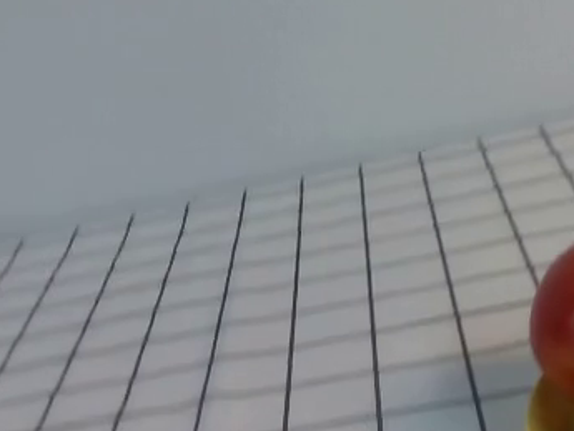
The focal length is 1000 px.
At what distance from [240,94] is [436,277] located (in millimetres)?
241

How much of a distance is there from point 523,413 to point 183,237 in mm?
348

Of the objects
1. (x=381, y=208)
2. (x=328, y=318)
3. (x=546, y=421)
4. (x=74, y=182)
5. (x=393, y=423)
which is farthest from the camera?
(x=74, y=182)

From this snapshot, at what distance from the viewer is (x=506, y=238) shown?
2.039 ft

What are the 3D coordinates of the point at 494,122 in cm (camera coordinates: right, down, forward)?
(16.0, -7.2, 76.8)

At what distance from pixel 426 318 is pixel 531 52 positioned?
271 mm

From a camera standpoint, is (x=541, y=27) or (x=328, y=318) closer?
(x=328, y=318)

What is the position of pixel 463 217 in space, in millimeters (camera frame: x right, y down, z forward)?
(116, 1, 662)

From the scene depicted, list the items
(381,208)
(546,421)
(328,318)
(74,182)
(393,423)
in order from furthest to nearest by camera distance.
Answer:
(74,182) → (381,208) → (328,318) → (393,423) → (546,421)

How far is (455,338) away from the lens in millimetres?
538

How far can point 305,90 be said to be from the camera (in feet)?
2.49

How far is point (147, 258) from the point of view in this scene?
0.73 m

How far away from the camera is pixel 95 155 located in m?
0.79

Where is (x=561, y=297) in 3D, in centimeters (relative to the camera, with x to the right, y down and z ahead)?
(11.2, 3.3, 41.3)

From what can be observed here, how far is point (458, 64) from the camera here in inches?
29.32

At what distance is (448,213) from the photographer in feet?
2.21

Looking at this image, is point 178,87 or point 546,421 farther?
point 178,87

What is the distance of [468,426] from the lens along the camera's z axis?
1.543 ft

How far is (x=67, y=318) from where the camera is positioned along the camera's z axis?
682mm

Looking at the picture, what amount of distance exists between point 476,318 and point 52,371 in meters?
0.26

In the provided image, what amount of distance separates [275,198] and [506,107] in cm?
19.0

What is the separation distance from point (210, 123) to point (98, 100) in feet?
0.28
